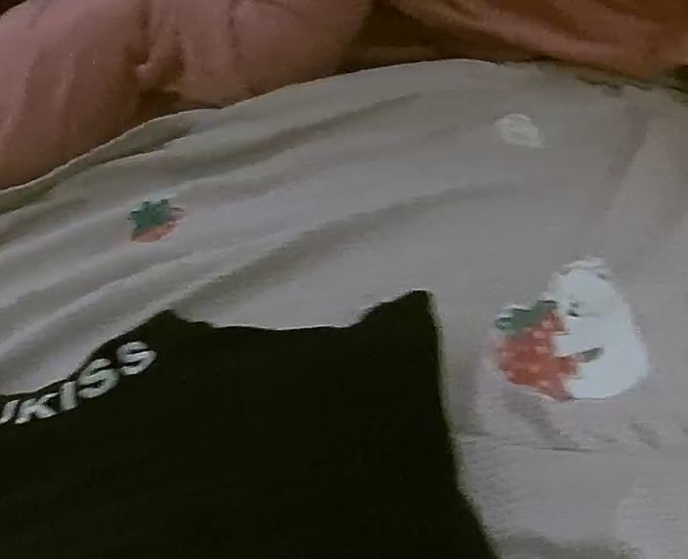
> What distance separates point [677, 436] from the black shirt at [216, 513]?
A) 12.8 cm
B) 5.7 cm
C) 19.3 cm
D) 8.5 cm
C
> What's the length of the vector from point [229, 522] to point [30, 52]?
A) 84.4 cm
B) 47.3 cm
B
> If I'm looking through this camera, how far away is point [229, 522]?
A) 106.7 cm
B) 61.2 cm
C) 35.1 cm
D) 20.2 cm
D
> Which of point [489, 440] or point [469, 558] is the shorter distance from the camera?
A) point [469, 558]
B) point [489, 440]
A
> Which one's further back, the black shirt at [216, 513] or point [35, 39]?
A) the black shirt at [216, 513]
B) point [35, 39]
B
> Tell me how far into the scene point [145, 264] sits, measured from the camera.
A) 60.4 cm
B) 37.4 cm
B
